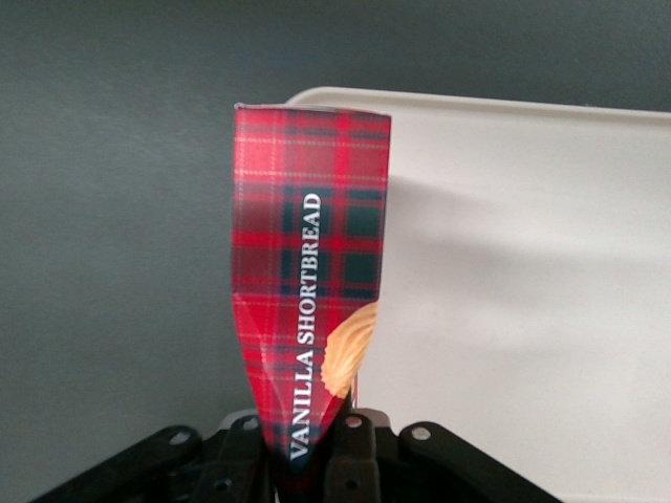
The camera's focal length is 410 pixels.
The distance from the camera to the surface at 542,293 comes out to 10.4 in.
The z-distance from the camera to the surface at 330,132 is 4.1 in.
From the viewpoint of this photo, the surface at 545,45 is 9.6 in away.
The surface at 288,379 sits 4.2 in from the camera.
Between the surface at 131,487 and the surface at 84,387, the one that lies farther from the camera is the surface at 84,387.
